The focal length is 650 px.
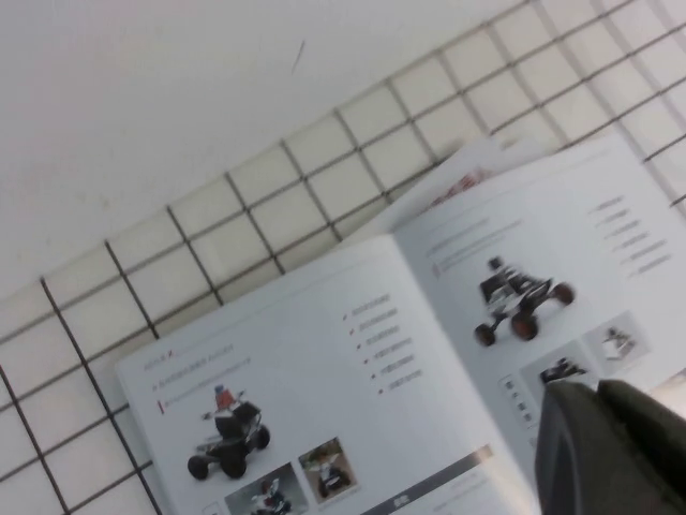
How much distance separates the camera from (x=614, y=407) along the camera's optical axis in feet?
0.32

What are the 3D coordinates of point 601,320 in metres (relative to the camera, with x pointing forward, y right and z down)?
(0.454, 0.183, 0.038)

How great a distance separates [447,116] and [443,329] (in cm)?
18.3

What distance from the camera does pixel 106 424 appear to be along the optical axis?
445 mm

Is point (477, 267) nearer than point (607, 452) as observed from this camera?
No

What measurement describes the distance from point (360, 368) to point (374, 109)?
21.6 cm

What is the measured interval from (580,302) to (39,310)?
15.06 inches

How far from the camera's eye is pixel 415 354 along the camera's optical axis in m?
0.44

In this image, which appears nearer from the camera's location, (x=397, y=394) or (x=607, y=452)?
(x=607, y=452)

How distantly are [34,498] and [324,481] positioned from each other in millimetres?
191

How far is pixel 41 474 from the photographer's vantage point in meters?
0.43

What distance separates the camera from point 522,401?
0.45m

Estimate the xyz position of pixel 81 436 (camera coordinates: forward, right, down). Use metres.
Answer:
(0.442, -0.174, 0.115)

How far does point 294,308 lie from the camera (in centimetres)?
44.3

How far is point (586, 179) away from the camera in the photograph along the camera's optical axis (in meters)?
0.50

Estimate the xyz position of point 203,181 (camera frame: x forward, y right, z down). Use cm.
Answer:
(49.1, -10.3, -6.4)

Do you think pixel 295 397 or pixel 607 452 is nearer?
pixel 607 452

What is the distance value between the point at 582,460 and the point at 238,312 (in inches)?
14.88

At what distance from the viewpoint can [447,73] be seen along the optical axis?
1.764 ft

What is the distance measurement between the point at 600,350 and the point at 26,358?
39.7 centimetres

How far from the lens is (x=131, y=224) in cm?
48.2
